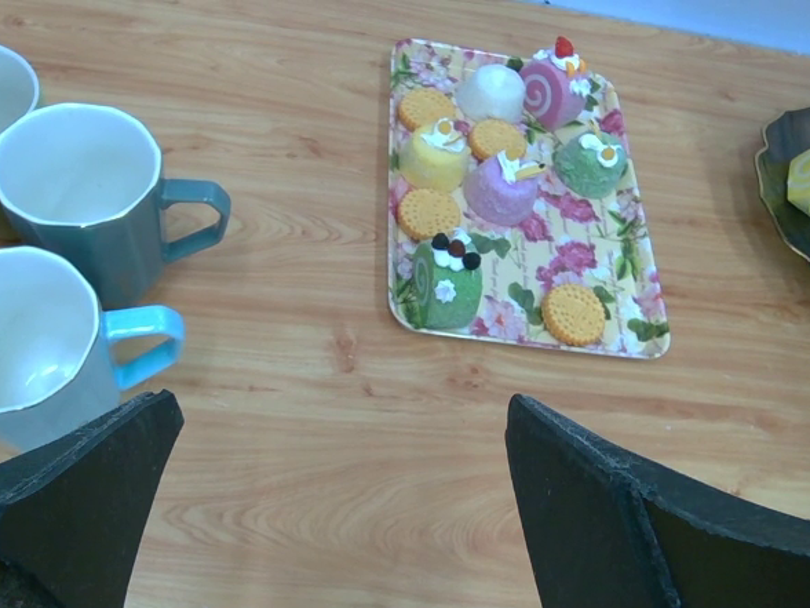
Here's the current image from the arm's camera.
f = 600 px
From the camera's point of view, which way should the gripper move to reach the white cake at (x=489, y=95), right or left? right
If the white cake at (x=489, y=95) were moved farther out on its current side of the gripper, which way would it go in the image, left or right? right
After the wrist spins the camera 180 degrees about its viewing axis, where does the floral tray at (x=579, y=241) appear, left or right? left
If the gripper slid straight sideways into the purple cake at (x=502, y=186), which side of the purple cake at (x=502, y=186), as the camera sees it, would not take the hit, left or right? right
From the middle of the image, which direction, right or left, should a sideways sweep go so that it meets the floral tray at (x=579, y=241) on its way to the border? right
